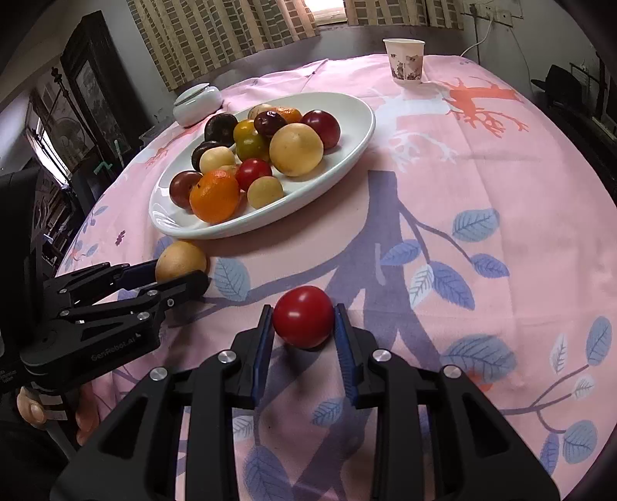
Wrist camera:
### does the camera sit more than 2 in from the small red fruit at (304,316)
yes

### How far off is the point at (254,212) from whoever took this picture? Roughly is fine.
6 in

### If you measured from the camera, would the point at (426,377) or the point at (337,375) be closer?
the point at (426,377)

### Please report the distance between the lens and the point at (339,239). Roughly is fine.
6 in

